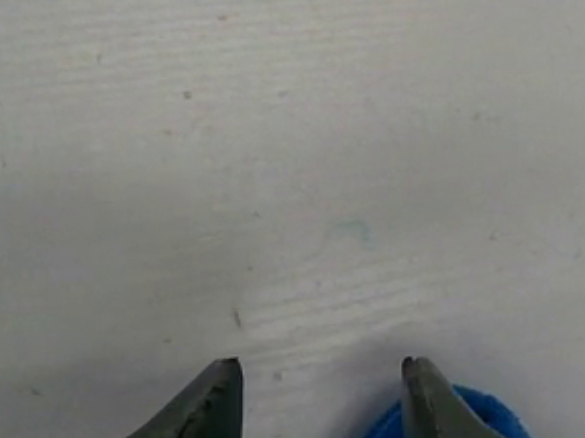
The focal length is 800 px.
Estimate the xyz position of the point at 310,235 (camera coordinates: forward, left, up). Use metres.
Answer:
(0.208, -0.005, -0.004)

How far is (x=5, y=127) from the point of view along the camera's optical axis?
18.5 cm

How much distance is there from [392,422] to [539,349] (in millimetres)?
54

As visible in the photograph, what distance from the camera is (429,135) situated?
0.216m

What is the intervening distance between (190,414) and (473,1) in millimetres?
151

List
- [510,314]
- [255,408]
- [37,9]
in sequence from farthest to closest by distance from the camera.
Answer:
[510,314] > [255,408] > [37,9]

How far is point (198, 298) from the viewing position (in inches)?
7.91

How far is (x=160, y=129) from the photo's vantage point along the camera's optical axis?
7.68 inches

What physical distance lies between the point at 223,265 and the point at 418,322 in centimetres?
5.8

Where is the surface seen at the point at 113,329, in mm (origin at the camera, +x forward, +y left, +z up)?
(195, 43, -27)

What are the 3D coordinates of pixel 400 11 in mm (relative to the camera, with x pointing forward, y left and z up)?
(211, -29, 55)

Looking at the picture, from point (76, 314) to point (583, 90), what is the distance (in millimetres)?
155

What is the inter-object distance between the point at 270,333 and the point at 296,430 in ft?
0.092

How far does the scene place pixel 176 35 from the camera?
0.195 metres

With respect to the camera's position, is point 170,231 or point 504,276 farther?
point 504,276

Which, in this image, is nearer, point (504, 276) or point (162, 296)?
point (162, 296)

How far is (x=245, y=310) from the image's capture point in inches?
8.06

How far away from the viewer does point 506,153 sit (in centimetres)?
22.3

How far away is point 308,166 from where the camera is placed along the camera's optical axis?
0.207 meters

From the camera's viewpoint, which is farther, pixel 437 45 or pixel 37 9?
pixel 437 45

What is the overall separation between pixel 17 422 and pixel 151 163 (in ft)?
0.224

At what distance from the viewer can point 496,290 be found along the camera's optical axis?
0.226m

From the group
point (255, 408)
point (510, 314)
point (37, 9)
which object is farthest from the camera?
point (510, 314)
